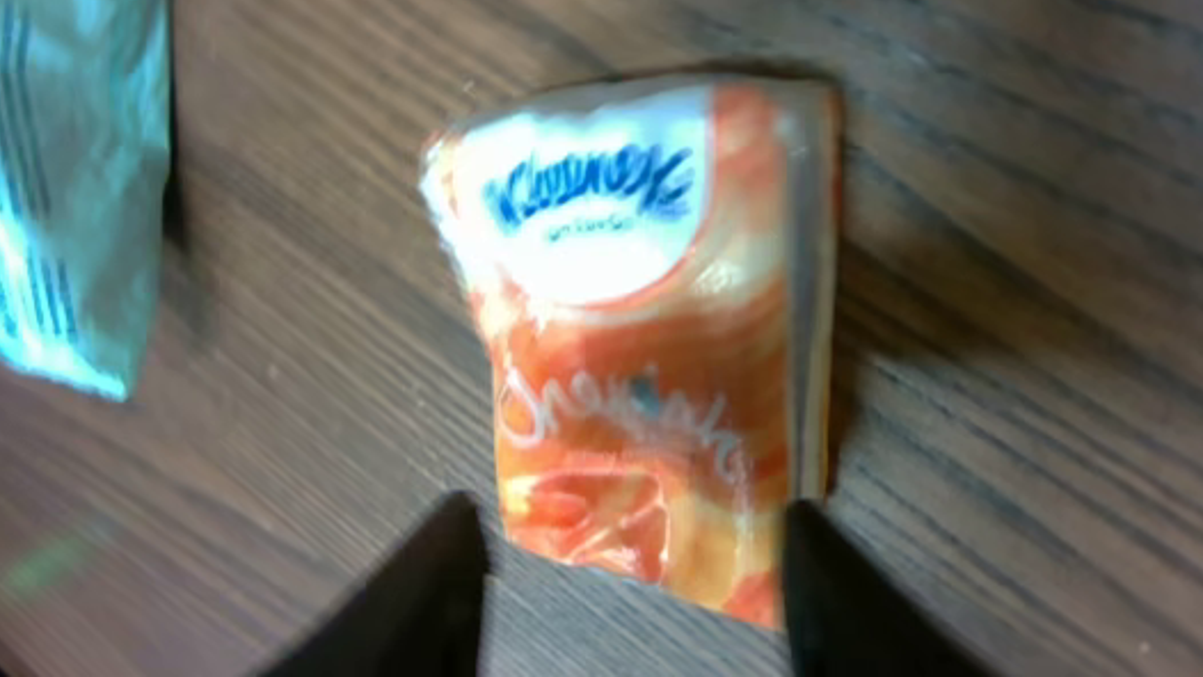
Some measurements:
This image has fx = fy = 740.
What width must the gripper clear to close on the packet near <630, 197> (centimetres)? Digits only.
5
How far away from the viewer does the packet near <630, 197> sit (centimetres)? Digits only.
9
